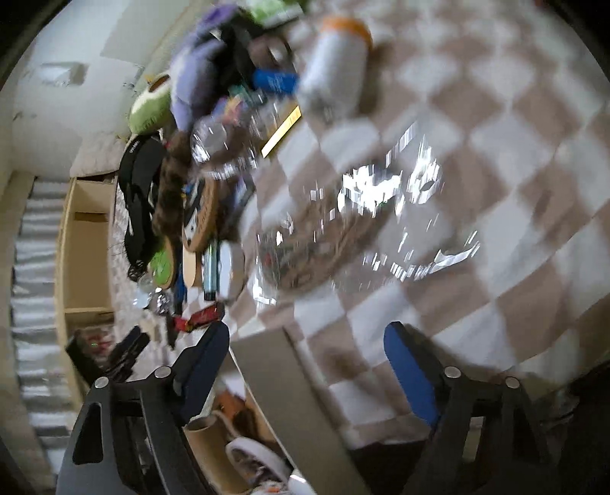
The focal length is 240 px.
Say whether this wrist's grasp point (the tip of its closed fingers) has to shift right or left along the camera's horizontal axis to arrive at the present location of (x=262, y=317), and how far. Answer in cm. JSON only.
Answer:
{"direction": "left", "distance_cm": 4.1}

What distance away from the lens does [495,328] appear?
0.290 ft

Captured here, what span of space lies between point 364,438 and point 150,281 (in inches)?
17.94

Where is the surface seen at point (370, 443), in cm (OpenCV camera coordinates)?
(4.6, 13.4, 13.2)

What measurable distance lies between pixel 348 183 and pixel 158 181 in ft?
1.261

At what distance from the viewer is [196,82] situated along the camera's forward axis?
0.216m

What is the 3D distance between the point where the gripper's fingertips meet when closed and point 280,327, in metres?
0.052

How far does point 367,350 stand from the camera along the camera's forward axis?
13.7 cm

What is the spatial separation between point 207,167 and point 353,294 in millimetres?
198

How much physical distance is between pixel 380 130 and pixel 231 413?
0.275 metres

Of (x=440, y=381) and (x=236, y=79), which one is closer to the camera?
(x=440, y=381)

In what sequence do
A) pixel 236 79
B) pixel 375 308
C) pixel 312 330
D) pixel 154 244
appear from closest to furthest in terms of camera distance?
1. pixel 375 308
2. pixel 312 330
3. pixel 236 79
4. pixel 154 244

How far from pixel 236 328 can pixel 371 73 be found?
0.868ft

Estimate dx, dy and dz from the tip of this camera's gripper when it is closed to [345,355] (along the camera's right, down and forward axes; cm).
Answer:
(2.5, 2.6, 1.8)

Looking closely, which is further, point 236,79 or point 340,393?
point 236,79

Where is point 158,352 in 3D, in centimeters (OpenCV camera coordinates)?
(-33.2, 20.1, 42.1)

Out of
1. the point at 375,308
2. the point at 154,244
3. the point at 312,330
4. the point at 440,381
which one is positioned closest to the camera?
the point at 440,381

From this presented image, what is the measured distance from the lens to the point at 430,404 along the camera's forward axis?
0.202 feet

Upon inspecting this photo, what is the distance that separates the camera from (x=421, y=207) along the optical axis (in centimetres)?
11.7

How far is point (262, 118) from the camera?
21.5cm

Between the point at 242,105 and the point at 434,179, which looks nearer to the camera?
the point at 434,179

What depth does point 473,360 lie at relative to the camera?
95 mm

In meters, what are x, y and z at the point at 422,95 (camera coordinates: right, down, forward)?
(0.075, -0.109, 0.112)

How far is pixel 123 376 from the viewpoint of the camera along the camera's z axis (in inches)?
9.00

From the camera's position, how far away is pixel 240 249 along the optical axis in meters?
0.221

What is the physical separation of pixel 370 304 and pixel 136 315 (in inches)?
26.80

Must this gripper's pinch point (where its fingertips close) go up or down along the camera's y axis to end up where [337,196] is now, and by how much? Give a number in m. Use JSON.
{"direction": "up", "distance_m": 0.081}
